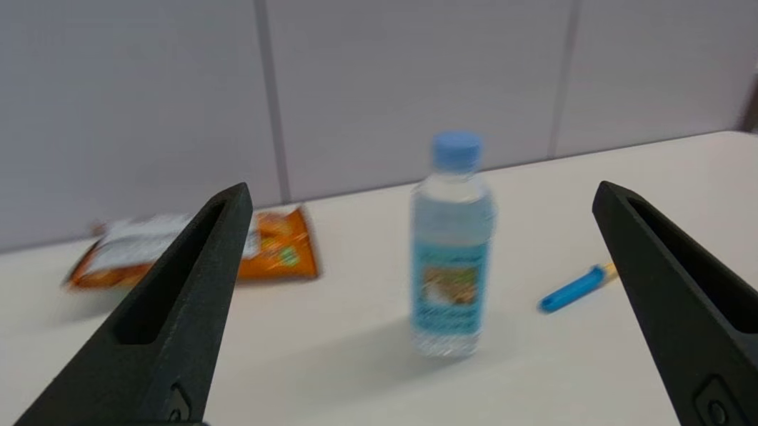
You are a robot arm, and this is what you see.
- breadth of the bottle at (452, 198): 0.053 m.
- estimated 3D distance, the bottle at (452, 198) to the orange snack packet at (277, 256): 0.216 m.
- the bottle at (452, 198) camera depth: 0.305 m.
